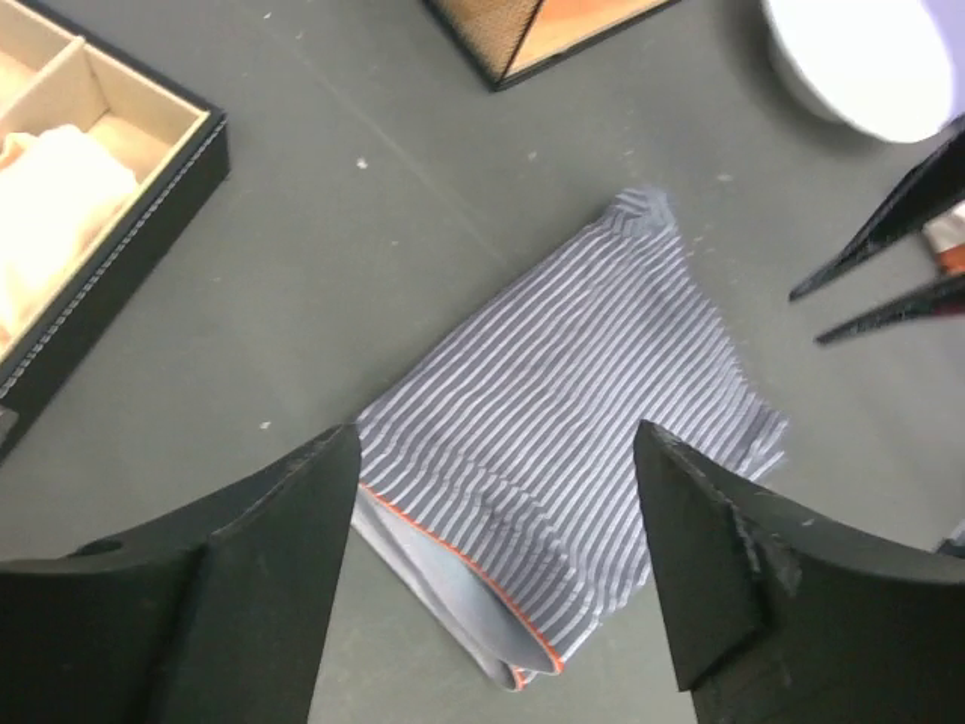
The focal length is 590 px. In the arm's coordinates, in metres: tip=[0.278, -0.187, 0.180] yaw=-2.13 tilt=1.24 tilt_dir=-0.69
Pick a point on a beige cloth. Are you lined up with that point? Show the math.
Beige cloth: at (65, 187)
Going straight down, the gripper lands at: (384, 505)
Gap right in the image ≈ -0.146 m
Gap up in the image ≈ 0.114 m
Image right, in the arm's axes = (cos(yaw), sin(yaw)) = (cos(-2.13), sin(-2.13)) = (-0.531, -0.848)
Image up, in the arm's axes = (-sin(yaw), cos(yaw)) = (0.848, -0.531)
Move = gap right · image right + gap up · image up = -0.146 · (-0.531, -0.848) + 0.114 · (0.848, -0.531) = (0.174, 0.063) m
Goal = tip + move = (0.278, -0.187) + (0.174, 0.063) = (0.452, -0.124) m
Length of the move = √(0.174² + 0.063²) = 0.185 m
Lined up (within 0.02 m)? 0.185 ≥ 0.02, so no
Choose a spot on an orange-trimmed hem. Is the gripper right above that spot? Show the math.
Orange-trimmed hem: at (510, 604)
Going straight down, the gripper lands at: (384, 505)
Gap right in the image ≈ 0.057 m
Gap up in the image ≈ -0.044 m
Image right, in the arm's axes = (cos(yaw), sin(yaw)) = (cos(-2.13), sin(-2.13)) = (-0.531, -0.848)
Image up, in the arm's axes = (-sin(yaw), cos(yaw)) = (0.848, -0.531)
Move = gap right · image right + gap up · image up = 0.057 · (-0.531, -0.848) + (-0.044) · (0.848, -0.531) = (-0.068, -0.025) m
Goal = tip + move = (0.278, -0.187) + (-0.068, -0.025) = (0.210, -0.212) m
Length of the move = √((-0.068)² + (-0.025)²) = 0.072 m
Lined up (within 0.02 m)? 0.072 ≥ 0.02, so no
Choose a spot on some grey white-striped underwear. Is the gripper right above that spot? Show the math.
Grey white-striped underwear: at (498, 490)
Going straight down, the gripper lands at: (384, 505)
Gap right in the image ≈ 0.061 m
Gap up in the image ≈ 0.011 m
Image right, in the arm's axes = (cos(yaw), sin(yaw)) = (cos(-2.13), sin(-2.13)) = (-0.531, -0.848)
Image up, in the arm's axes = (-sin(yaw), cos(yaw)) = (0.848, -0.531)
Move = gap right · image right + gap up · image up = 0.061 · (-0.531, -0.848) + 0.011 · (0.848, -0.531) = (-0.023, -0.058) m
Goal = tip + move = (0.278, -0.187) + (-0.023, -0.058) = (0.255, -0.245) m
Length of the move = √((-0.023)² + (-0.058)²) = 0.062 m
Lined up (within 0.02 m)? 0.062 ≥ 0.02, so no
